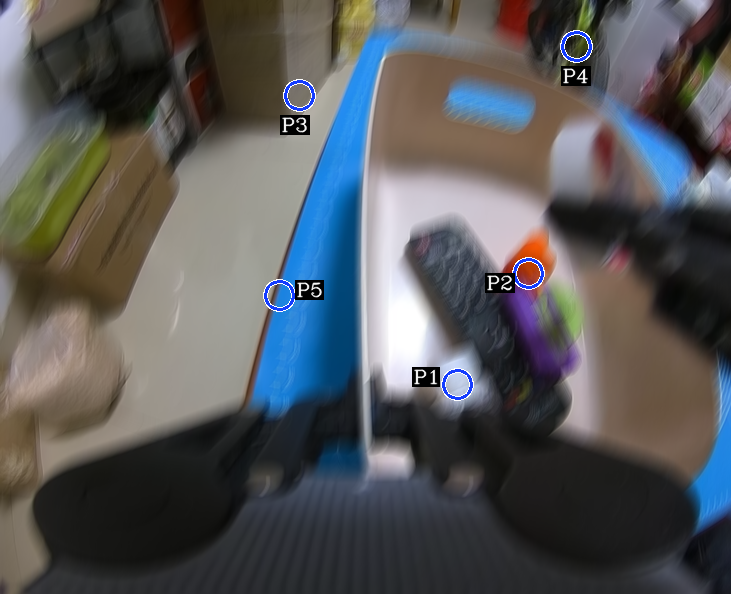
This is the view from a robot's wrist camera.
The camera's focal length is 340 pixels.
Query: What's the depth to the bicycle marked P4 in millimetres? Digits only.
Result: 658
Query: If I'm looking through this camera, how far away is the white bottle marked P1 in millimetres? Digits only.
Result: 186
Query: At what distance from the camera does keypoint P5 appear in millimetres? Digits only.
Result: 236
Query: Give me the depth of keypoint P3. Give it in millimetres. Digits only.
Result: 927
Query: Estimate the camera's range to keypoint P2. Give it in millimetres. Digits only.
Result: 212
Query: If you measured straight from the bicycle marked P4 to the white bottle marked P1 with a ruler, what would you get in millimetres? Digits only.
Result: 1094
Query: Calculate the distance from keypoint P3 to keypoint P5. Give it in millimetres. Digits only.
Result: 956
